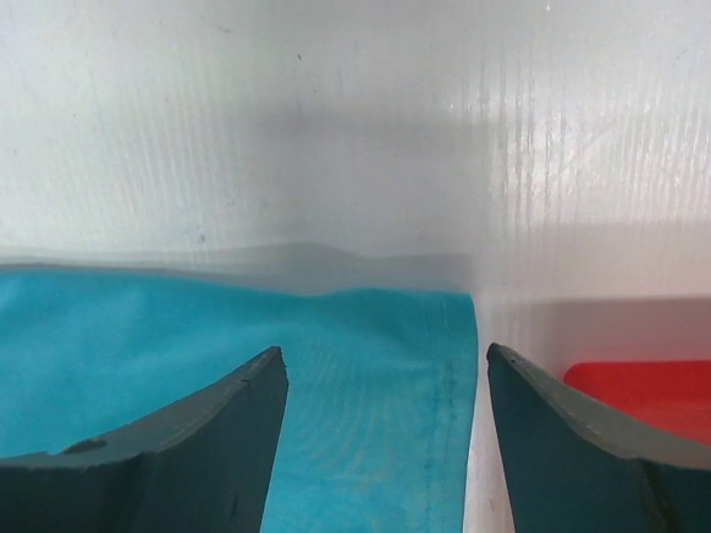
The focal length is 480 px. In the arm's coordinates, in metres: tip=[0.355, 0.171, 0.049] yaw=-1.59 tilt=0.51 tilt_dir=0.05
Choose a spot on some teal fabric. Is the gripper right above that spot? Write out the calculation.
Teal fabric: pixel (370, 465)
Where the gripper would land: (392, 316)
Gap right in the picture ~ -0.011 m
Gap up in the picture ~ -0.074 m
Picture right, in the arm's axes = (cos(yaw), sin(yaw)) = (cos(-1.59), sin(-1.59)) = (-0.019, -1.000)
Picture up, in the arm's axes = (-sin(yaw), cos(yaw)) = (1.000, -0.019)
Move = gap right * picture right + gap up * picture up = -0.011 * (-0.019, -1.000) + (-0.074) * (1.000, -0.019) = (-0.074, 0.012) m
New position = tip + move = (0.355, 0.171) + (-0.074, 0.012) = (0.281, 0.183) m
Length of the move = sqrt((-0.074)**2 + 0.012**2) = 0.075 m
Lined up (within 0.02 m)? 0.075 >= 0.02, so no
